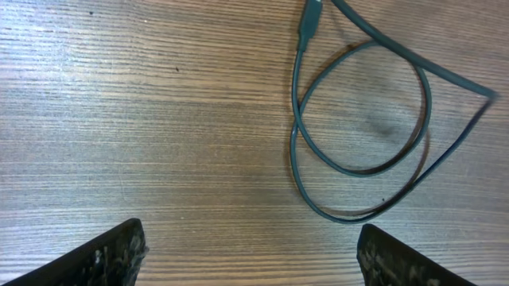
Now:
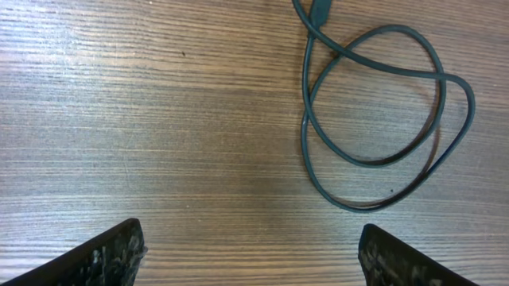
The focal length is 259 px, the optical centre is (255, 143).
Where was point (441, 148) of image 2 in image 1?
[430, 158]
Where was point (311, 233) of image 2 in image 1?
[304, 242]
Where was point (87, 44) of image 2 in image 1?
[83, 61]
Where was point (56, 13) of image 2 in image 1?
[54, 31]
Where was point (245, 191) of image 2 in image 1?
[239, 202]
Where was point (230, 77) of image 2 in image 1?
[222, 91]
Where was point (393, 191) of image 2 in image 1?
[384, 200]
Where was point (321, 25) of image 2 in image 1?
[310, 39]
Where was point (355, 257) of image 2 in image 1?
[349, 266]
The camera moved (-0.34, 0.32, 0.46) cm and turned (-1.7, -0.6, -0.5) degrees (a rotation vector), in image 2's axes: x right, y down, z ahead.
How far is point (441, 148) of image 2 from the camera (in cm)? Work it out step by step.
Match in image 1: (430, 158)
Lens distortion: small
Corrected for the turn = (430, 158) rotated by (1.7, 0.6, 0.5) degrees = (434, 152)
Disparity in x = 434 - 441 = -7 px, too small to triangulate
Estimated depth: about 21.8 cm
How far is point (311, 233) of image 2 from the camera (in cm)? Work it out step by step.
Match in image 1: (304, 242)
Lens distortion: small
Corrected for the turn = (304, 242) rotated by (1.7, 0.6, 0.5) degrees = (305, 234)
Disparity in x = 305 - 311 = -6 px, too small to triangulate
Estimated depth: about 22.0 cm
